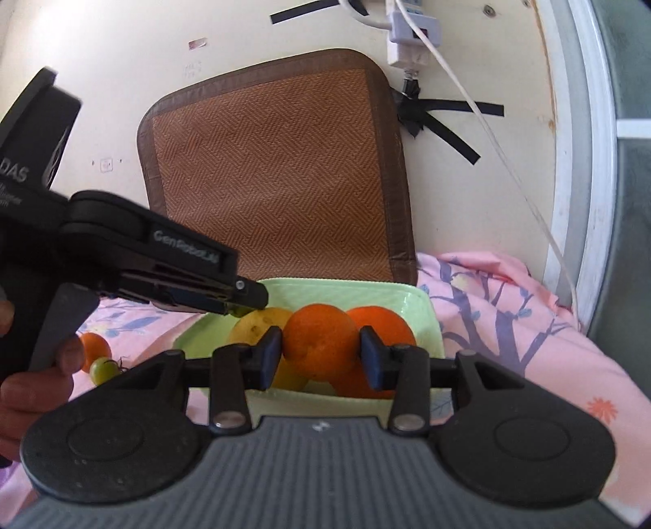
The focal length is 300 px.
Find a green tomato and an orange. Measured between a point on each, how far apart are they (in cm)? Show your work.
Green tomato: pixel (105, 370), depth ≈ 19.4 cm
Orange: pixel (320, 335), depth ≈ 12.9 cm
Offset in the image plane ≈ 18.5 cm
Depth offset = 19.4 - 12.9 = 6.5 cm
Total distance = sqrt(offset in the image plane^2 + depth offset^2) = sqrt(18.5^2 + 6.5^2) = 19.6 cm
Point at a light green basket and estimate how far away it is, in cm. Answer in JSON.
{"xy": [288, 292], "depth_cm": 30.9}
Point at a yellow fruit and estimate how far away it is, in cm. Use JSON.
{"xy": [252, 327], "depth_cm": 18.5}
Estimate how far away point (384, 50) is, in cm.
33.8
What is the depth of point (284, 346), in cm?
13.4
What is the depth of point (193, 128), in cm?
38.3
